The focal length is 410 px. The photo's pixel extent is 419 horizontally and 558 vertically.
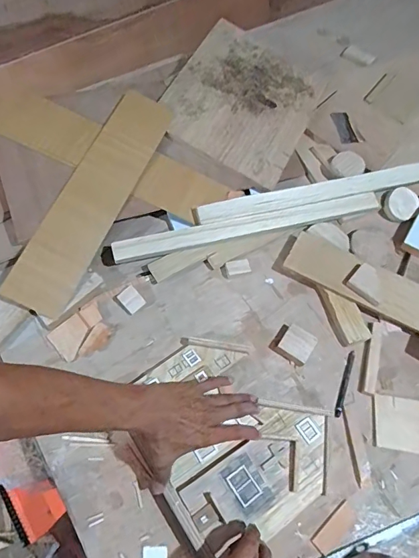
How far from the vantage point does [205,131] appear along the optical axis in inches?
30.58

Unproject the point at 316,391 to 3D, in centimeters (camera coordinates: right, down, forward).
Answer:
(16.9, 17.7, 64.8)

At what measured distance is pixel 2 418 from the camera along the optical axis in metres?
0.353

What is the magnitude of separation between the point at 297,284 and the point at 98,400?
0.426m

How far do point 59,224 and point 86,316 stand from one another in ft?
0.521

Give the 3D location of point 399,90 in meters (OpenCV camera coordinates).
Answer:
(0.432, -0.429, 0.934)

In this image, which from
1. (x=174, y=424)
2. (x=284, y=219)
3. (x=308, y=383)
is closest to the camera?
(x=174, y=424)

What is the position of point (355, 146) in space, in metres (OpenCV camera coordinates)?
(0.302, -0.274, 0.847)

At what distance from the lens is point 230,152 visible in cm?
77.9

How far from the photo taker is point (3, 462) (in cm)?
65.6

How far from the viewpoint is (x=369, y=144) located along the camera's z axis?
2.784 feet

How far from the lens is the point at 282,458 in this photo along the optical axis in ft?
1.851

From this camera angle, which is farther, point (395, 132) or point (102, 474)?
point (395, 132)

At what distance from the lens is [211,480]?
21.66 inches

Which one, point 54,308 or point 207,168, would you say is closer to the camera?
point 54,308

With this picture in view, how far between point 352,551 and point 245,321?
35.1 cm

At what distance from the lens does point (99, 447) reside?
0.593m

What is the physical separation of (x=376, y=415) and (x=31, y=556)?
3.457 ft

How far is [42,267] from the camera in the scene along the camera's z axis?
2.195 ft

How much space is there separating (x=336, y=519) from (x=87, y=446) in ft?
1.193

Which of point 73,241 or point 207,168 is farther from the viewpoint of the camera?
point 207,168

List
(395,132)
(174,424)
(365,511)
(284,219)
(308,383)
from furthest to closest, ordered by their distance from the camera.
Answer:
(395,132) > (284,219) > (308,383) > (365,511) > (174,424)

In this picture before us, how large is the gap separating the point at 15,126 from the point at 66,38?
27.23 inches
